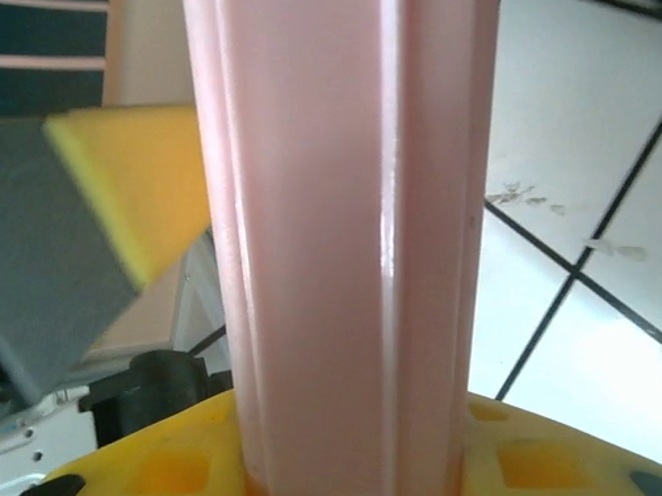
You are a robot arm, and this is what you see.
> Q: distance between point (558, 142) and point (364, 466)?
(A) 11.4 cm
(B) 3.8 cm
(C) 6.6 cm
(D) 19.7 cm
D
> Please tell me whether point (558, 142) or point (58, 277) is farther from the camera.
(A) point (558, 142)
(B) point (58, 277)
A
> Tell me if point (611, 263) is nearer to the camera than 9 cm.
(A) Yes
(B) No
B
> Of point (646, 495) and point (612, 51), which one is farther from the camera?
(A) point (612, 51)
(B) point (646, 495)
A
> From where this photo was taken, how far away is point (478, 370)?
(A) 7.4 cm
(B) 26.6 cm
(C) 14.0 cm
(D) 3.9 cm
B
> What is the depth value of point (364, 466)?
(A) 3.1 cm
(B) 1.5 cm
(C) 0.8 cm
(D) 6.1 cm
D
